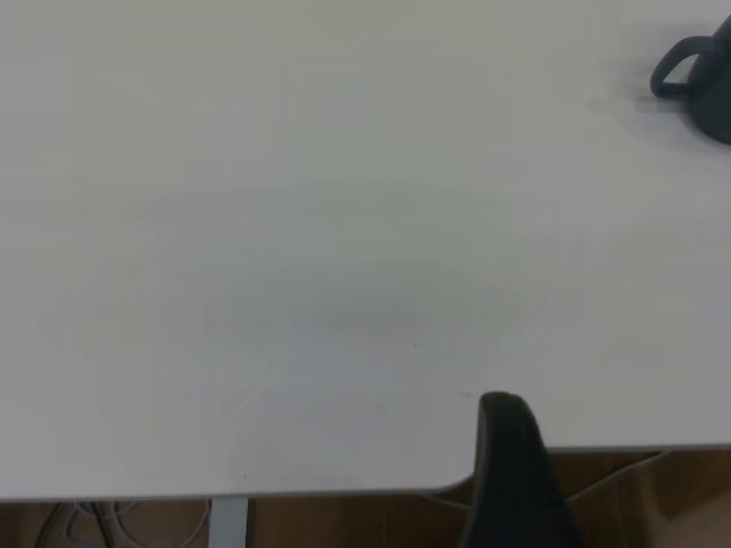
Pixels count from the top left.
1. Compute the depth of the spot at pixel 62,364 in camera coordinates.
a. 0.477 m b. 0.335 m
a
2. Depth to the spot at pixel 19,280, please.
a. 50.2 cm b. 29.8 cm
a
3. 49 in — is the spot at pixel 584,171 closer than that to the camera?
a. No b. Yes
b
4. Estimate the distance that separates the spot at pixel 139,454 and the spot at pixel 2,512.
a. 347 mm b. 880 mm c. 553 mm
b
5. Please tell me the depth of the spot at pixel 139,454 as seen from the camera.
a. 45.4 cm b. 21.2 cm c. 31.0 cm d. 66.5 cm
a
